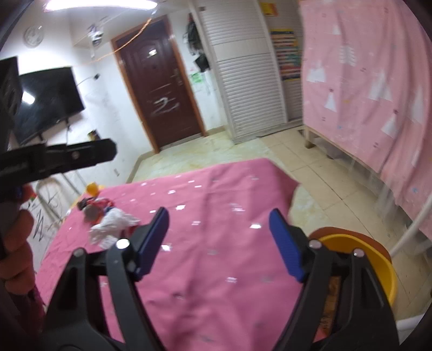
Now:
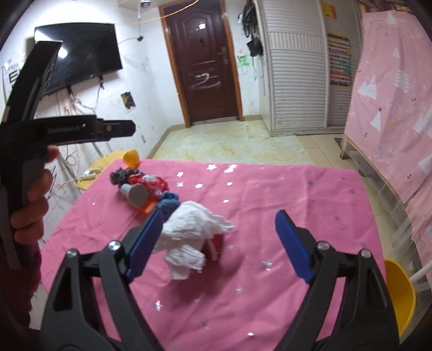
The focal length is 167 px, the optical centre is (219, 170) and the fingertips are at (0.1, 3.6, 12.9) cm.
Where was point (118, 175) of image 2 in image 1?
[83, 205]
